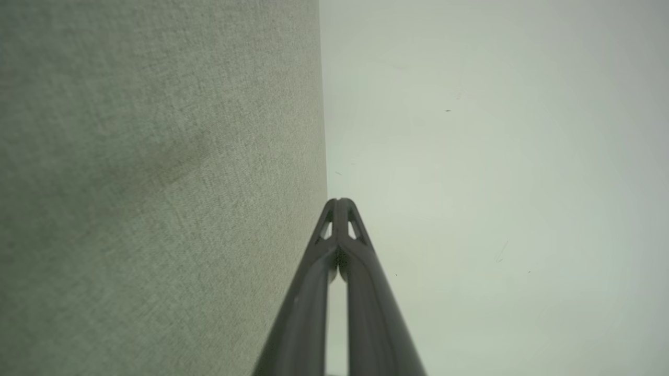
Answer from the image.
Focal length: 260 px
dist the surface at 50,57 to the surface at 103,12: 25 mm
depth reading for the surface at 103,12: 85 mm
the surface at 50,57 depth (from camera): 73 mm
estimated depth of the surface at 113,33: 89 mm
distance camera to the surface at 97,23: 84 mm
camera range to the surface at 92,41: 83 mm
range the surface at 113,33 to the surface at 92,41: 9 mm
